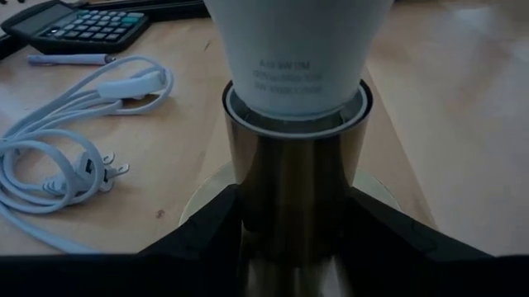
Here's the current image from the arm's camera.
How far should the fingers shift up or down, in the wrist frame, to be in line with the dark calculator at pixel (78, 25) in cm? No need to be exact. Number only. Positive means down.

-9

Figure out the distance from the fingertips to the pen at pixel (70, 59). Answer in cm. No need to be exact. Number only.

34

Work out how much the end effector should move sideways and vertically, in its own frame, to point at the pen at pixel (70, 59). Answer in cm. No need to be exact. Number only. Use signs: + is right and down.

[-24, -5]

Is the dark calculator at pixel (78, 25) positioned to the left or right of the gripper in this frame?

left

